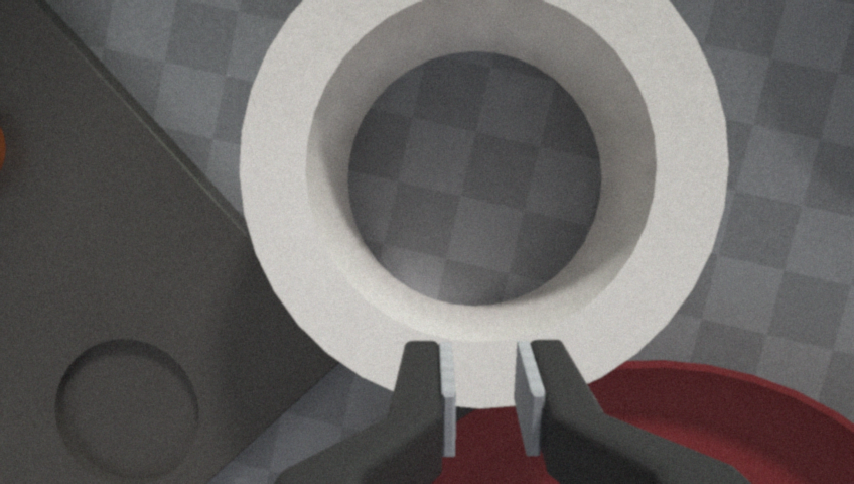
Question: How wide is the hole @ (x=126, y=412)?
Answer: approximately 4.5 cm

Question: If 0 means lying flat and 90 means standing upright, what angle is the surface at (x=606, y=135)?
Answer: approximately 90 deg

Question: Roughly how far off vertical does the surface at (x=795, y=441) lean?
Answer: approximately 64 deg

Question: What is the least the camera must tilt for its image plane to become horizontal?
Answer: approximately 4 deg

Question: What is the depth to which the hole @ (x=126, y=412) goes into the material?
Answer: approximately 0.4 cm

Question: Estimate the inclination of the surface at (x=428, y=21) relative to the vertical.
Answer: approximately 0 deg

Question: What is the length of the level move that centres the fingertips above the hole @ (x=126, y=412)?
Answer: approximately 10.9 cm

